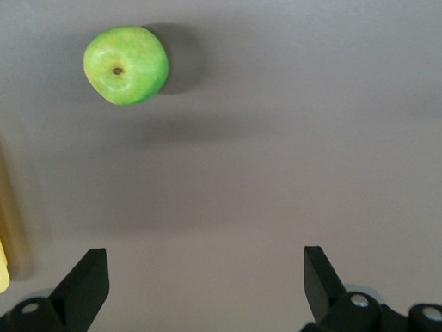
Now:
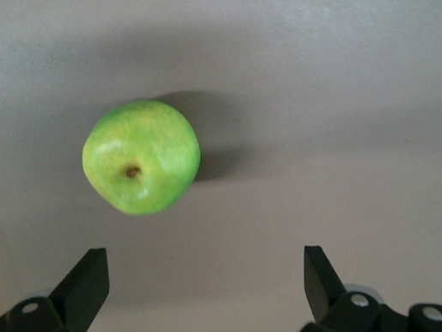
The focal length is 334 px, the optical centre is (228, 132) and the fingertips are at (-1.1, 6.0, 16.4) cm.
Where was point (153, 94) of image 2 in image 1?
[136, 22]
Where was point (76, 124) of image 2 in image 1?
[80, 44]
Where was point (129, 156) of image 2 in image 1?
[115, 57]
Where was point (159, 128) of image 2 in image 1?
[136, 40]
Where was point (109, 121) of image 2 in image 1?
[102, 34]
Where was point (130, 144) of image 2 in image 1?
[116, 49]
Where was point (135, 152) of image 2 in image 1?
[119, 54]
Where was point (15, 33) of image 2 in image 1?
out of view
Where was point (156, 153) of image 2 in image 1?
[133, 56]
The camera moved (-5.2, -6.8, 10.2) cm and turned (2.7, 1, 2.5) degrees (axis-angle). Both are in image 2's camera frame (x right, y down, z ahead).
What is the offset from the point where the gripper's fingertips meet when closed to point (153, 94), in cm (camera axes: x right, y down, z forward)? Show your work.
Same point in image 1: (136, 22)
Lens distortion: small
Without the rotation = (136, 22) rotated by (-2.7, -1, -2.5) degrees = (127, 43)
Shift in y = 43 - 94 = -51 px
Pixels from centre = 43 - 132 = -89 px
Depth = (focal length × move down - pixels from centre × move ahead) / shift = (334 × (-6.8) - (-89) × 10.2) / (-51) = (-2271.2 - (-907.8)) / (-51) = -1363.4 / (-51) = 26.7 cm
Right of the camera = (x - centre x) × depth / focal length = (153 - 228) × 26.7 / 334 = -6.0 cm
Down from the camera = (y - centre y) × depth / focal length = (94 - 132) × 26.7 / 334 = -3.0 cm
From the fingertips = (right, down, depth) - fingertips = (-6.0, -3.0, 26.7) - (-1.1, 6.0, 16.4) = (-4.9, -9.0, 10.3) cm
Between the fingers? no
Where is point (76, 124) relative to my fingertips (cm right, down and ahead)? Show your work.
Same point in image 1: (80, 44)
Lens distortion: small
Without the rotation = (80, 44) rotated by (-2.7, -1, -2.5) degrees = (71, 67)
Shift in y = 67 - 124 = -57 px
Pixels from centre = 67 - 132 = -65 px
Depth = (focal length × move down - pixels from centre × move ahead) / shift = (334 × (-6.8) - (-65) × 10.2) / (-57) = (-2271.2 - (-663)) / (-57) = -1608.2 / (-57) = 28.2 cm
Right of the camera = (x - centre x) × depth / focal length = (76 - 228) × 28.2 / 334 = -12.8 cm
Down from the camera = (y - centre y) × depth / focal length = (124 - 132) × 28.2 / 334 = -0.7 cm
From the fingertips = (right, down, depth) - fingertips = (-12.8, -0.7, 28.2) - (-1.1, 6.0, 16.4) = (-11.7, -6.7, 11.8) cm
Between the fingers? no
